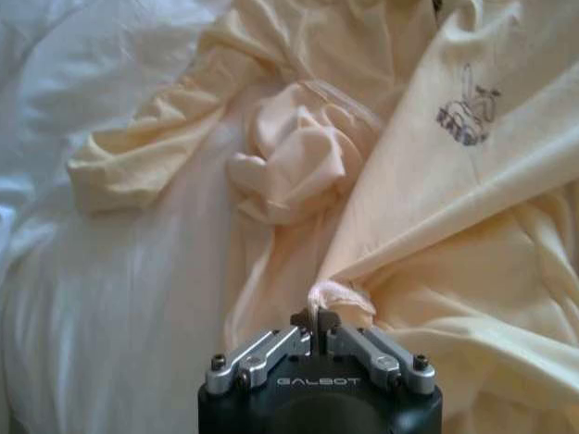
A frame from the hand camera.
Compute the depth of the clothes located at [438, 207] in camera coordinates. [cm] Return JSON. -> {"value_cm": 27.0}
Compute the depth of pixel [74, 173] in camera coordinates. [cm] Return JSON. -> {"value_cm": 37.8}
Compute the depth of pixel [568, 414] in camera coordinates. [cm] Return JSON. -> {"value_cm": 19.2}
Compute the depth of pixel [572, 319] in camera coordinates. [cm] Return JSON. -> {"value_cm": 22.2}
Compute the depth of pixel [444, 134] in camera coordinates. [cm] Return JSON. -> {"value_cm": 31.1}
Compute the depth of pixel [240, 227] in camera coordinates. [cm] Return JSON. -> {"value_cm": 32.2}
